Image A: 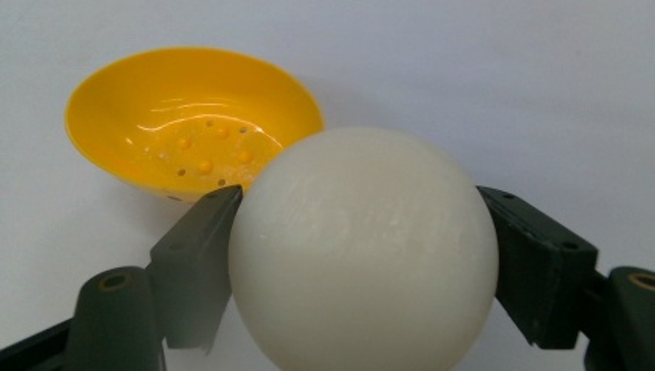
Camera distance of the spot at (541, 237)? 6.9 centimeters.
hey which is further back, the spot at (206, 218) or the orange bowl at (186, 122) The orange bowl at (186, 122) is further.
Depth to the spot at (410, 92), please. Somewhere near 20.8 centimeters.
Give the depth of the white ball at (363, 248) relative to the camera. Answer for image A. 6.3 centimeters.
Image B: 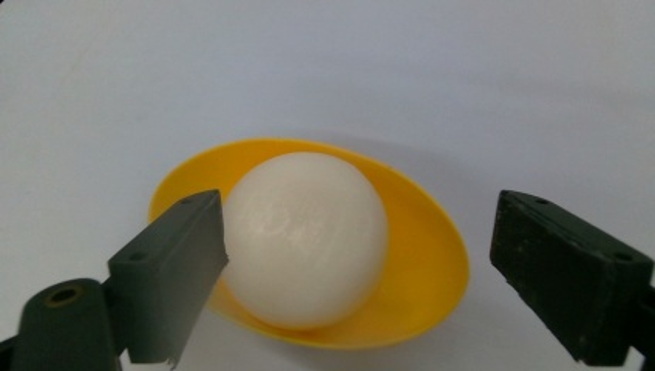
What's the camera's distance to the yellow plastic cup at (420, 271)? It's 13.4 centimeters away.
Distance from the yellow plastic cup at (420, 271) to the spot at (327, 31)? 18.5 centimeters or so.
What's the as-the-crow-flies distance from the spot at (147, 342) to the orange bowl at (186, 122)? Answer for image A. It comes to 15.4 centimeters.
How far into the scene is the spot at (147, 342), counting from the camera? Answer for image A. Estimated at 5.0 centimeters.
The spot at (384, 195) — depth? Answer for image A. Depth: 6.7 centimeters.
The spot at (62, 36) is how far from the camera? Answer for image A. The spot at (62, 36) sits about 26.9 centimeters away.
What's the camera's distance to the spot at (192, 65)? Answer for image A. It's 17.1 centimeters away.
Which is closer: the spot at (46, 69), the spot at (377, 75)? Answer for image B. The spot at (377, 75), I think.
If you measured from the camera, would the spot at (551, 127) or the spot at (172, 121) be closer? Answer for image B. The spot at (551, 127), I think.
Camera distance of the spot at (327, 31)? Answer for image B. Depth: 24.2 centimeters.
